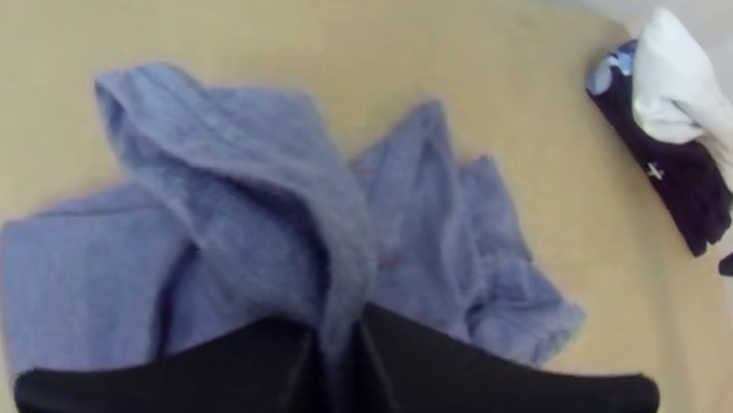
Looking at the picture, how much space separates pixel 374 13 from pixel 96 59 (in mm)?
236

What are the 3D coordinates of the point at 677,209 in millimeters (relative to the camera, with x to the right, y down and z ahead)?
(415, 7, 491)

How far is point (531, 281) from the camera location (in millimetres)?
305

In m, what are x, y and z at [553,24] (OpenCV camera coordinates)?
(0.245, -0.232, 0.509)

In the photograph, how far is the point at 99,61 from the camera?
25.3 cm

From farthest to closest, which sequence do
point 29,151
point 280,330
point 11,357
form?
point 29,151 → point 11,357 → point 280,330

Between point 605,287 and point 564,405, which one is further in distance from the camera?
point 605,287

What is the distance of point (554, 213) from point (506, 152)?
0.07 metres

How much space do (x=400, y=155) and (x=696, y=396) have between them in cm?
53.0

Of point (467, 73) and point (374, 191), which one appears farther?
point (467, 73)

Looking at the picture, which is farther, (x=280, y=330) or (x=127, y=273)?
(x=127, y=273)

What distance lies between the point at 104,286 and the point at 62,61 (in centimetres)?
16.0

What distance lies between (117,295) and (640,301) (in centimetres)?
48.7

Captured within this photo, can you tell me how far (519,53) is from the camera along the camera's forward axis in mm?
449

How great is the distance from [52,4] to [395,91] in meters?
0.28

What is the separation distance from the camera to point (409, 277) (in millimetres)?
258

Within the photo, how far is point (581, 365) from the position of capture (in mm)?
355

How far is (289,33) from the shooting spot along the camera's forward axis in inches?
12.83

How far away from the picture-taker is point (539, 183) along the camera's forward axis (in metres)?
0.40

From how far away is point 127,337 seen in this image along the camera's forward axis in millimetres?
198

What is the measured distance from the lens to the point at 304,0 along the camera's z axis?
0.34 meters

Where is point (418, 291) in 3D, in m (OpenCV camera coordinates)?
(0.030, 0.049, 0.254)

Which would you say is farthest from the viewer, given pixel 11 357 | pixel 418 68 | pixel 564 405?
pixel 418 68
